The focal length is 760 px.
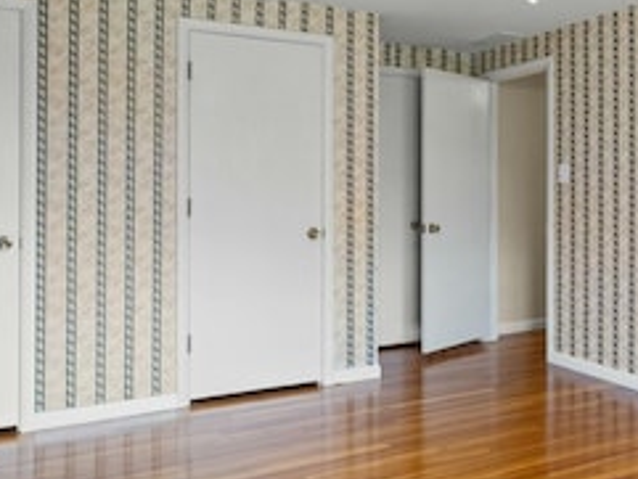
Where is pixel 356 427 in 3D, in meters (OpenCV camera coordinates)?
(0.21, 0.90, 3.76)

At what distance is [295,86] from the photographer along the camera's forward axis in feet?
14.6

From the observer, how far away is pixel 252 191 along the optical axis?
4.41 meters

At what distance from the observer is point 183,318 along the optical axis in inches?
170

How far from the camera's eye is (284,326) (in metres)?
4.52

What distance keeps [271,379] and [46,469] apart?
1.36 meters

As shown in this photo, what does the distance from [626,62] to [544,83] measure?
1876 mm

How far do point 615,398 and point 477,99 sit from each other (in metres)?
2.41

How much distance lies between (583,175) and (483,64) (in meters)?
1.45

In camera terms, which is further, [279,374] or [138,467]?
[279,374]

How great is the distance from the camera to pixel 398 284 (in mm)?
5602

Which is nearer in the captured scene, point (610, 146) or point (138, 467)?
point (138, 467)

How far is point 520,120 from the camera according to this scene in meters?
5.99

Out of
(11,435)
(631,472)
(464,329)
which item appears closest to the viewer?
(631,472)

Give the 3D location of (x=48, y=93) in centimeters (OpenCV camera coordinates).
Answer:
(-125, -72, 397)

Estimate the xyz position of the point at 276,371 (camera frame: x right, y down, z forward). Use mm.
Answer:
(-197, 740, 4512)

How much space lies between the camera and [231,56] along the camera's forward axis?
4.31m

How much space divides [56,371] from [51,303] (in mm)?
335

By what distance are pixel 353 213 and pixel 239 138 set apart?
31.8 inches

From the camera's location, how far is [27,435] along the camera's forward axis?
394 cm

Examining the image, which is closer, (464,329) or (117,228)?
(117,228)

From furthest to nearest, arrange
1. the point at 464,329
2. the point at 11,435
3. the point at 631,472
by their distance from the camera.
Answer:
the point at 464,329 → the point at 11,435 → the point at 631,472

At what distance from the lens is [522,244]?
19.7 ft
